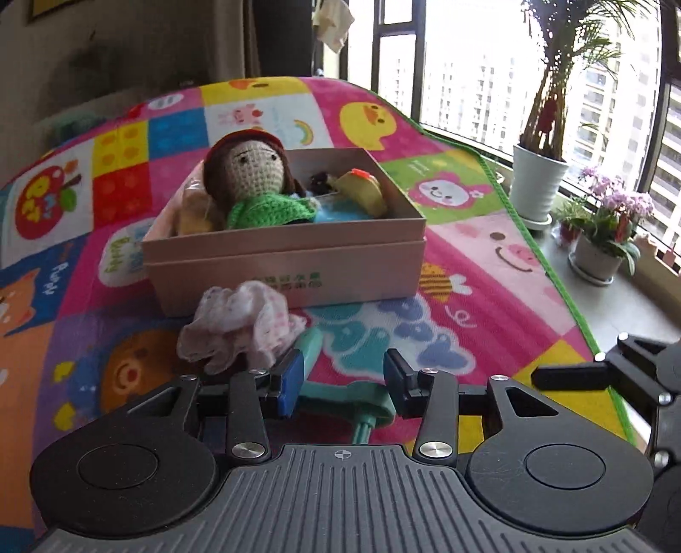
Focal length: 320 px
Work out whether the surface at (363,157) or the surface at (217,162) is the more distant one.
The surface at (363,157) is deeper.

I need the actual distance from the surface at (387,450) to the crocheted doll seen at (256,179), not the on-screen one.
Around 8.6 inches, point to point.

Give a pixel on a frilly pink cloth, and its distance along the optical axis in inches.
(238,328), 6.7 inches

Where along the depth axis is the surface at (339,358), counting from the camera?
The surface at (339,358) sits about 7.9 inches away.

Point to a teal plastic toy, then give the depth in inches.
(345,396), 5.5 inches

is there a yellow toy here
True or false?
true

